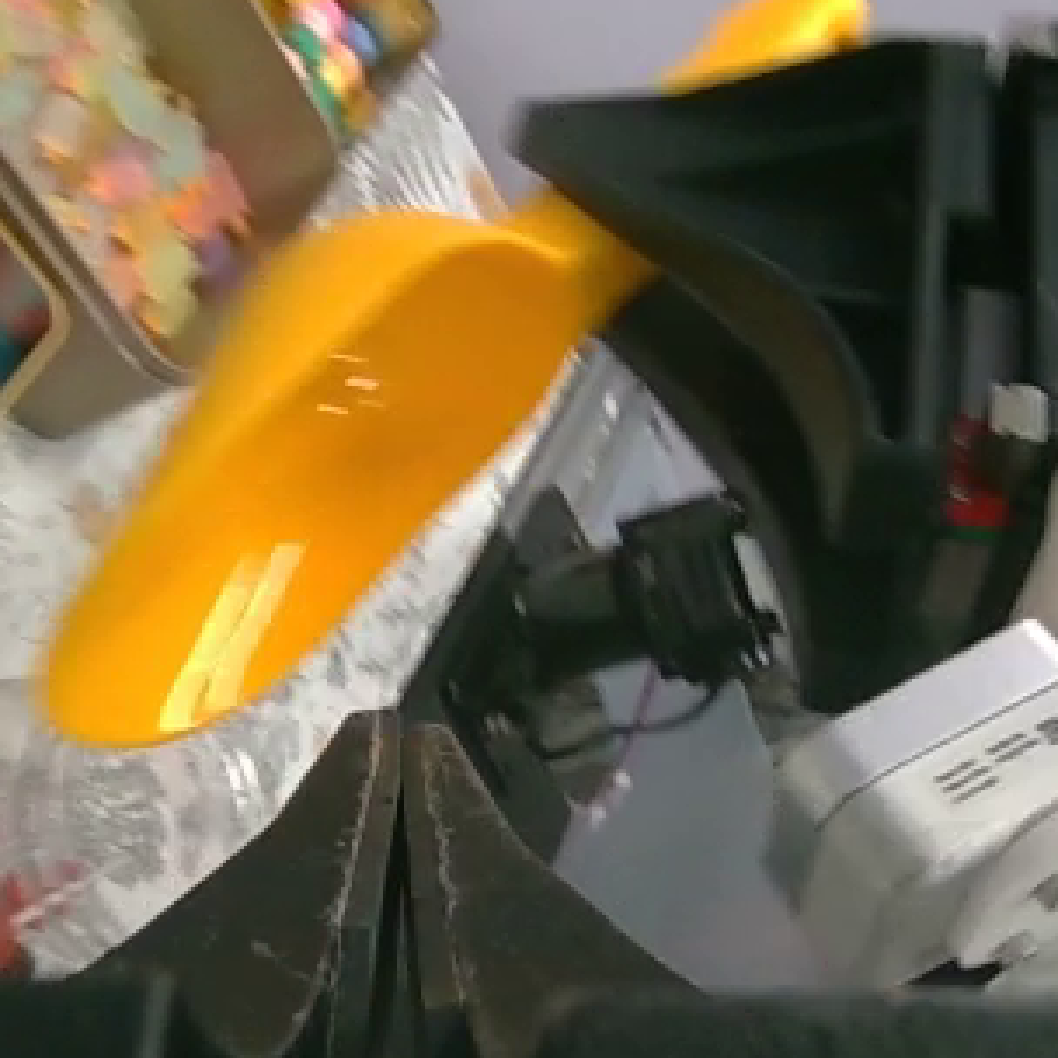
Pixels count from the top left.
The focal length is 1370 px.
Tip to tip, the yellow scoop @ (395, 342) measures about 113 mm.
